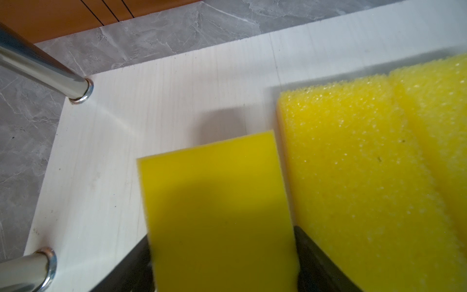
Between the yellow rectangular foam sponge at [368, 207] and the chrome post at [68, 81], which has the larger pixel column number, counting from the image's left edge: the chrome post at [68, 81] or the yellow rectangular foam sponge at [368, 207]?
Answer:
the yellow rectangular foam sponge
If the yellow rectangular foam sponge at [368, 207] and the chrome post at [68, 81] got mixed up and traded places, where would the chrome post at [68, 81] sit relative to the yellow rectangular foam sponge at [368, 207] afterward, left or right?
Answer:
right
